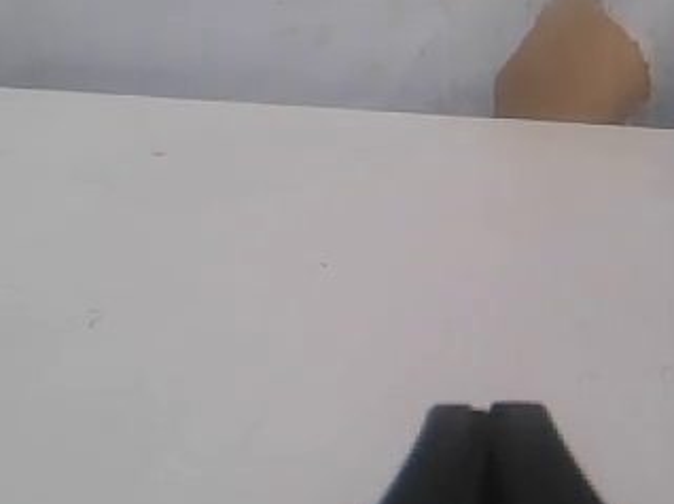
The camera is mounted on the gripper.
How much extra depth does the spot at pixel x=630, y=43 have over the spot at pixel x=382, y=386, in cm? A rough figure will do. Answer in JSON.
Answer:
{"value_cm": 29}
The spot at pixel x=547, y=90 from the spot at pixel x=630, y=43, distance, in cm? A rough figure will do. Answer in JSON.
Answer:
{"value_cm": 7}
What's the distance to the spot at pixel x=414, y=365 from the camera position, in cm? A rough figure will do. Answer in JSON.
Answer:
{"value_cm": 48}
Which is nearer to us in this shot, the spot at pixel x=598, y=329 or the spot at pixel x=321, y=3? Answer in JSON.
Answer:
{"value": "spot at pixel x=598, y=329"}
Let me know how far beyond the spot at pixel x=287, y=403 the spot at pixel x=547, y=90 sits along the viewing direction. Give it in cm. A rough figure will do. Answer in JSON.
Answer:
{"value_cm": 33}
